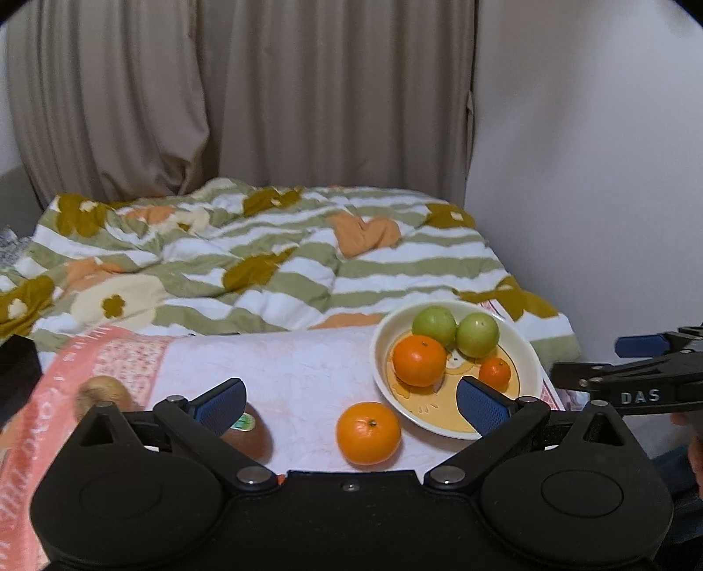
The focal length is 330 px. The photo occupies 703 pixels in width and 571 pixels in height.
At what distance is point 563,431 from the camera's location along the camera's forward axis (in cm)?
8.2

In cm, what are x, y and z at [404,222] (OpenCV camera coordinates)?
(16.7, -27.1, 103.0)

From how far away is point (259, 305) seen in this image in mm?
664

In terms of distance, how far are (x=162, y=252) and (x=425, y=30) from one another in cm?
131.9

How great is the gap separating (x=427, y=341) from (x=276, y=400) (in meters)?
0.172

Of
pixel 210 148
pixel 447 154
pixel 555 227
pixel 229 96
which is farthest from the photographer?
pixel 447 154

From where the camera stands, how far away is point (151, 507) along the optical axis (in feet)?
0.145

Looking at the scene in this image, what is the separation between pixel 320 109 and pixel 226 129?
1.321 ft

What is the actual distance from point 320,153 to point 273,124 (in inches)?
9.77

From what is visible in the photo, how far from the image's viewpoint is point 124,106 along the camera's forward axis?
0.900 metres

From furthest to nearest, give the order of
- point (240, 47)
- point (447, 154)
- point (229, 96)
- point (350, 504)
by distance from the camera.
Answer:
point (447, 154)
point (229, 96)
point (240, 47)
point (350, 504)

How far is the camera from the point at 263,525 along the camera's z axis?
47mm

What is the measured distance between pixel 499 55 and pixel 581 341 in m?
1.041

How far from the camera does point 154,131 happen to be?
1.007 metres

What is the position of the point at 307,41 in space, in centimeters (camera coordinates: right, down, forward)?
(-18.0, -105.9, 98.8)

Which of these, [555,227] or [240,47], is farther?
[240,47]

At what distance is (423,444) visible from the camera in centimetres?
30.0

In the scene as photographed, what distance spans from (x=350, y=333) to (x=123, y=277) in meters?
0.686

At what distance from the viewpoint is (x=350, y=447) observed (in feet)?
0.868

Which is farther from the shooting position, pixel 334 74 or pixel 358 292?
pixel 334 74

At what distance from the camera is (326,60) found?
1.042 m

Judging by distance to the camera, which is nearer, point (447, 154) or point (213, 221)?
point (213, 221)

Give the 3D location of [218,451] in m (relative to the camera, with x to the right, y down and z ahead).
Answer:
(-0.032, 0.035, 0.069)
